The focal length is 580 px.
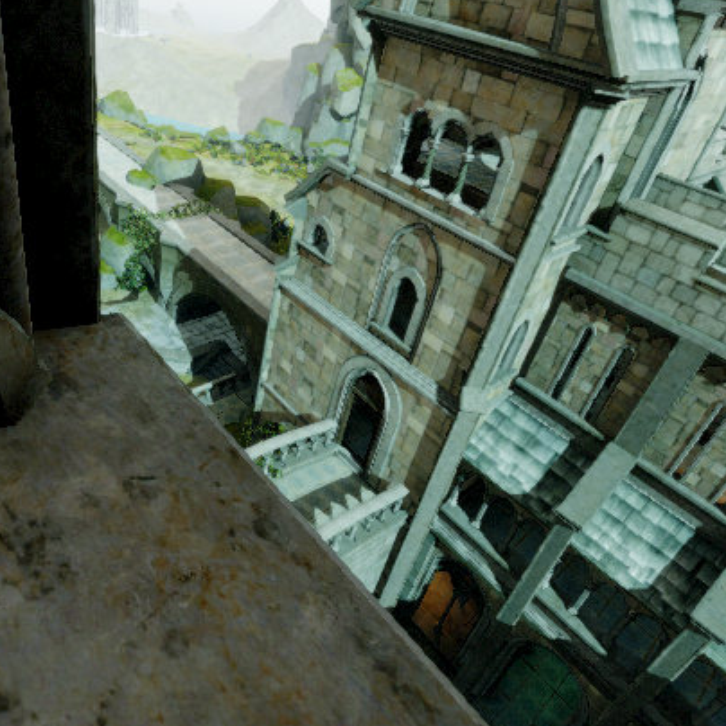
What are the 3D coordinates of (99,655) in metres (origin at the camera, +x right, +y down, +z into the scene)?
(-0.35, 0.38, 0.77)

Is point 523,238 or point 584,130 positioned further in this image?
point 523,238

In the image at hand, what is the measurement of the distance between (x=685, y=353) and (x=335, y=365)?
9272 millimetres

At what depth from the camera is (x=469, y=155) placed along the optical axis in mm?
13256

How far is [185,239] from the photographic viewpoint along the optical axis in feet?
93.5

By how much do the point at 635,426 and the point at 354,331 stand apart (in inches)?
297

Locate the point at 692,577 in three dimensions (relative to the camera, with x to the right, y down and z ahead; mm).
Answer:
(7455, 4810, 15305)

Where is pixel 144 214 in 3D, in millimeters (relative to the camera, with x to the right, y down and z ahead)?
(-11951, -8121, 29401)

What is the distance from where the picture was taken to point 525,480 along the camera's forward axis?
56.1ft

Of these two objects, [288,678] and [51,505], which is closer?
[288,678]

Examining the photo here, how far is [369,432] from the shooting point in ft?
68.9

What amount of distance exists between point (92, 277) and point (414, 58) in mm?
14071

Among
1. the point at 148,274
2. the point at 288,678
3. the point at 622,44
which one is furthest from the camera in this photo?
the point at 148,274

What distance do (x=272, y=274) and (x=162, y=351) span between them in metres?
7.08

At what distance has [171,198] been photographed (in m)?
32.4

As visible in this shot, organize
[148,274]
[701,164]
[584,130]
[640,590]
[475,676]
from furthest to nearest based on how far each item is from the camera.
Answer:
[148,274], [475,676], [701,164], [640,590], [584,130]

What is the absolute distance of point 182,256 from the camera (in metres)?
28.2

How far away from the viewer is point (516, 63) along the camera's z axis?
1155cm

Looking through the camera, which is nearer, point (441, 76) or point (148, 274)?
point (441, 76)

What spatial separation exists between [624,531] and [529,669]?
9.52 meters

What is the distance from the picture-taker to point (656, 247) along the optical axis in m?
13.6

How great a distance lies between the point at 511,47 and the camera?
11.3 metres

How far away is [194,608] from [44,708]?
0.23m
